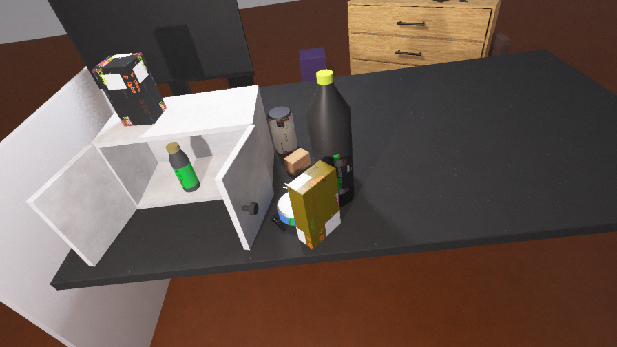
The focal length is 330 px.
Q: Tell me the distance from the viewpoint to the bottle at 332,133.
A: 63.5 centimeters.
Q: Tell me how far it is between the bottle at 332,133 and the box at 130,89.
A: 43.0 centimeters.
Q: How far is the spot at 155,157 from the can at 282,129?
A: 38.5 centimeters.
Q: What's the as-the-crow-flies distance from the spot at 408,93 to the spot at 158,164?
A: 82.6 centimeters.
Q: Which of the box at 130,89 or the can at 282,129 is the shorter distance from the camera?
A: The box.
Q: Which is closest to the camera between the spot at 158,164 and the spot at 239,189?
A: The spot at 239,189.
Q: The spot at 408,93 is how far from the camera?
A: 111.8 centimeters.
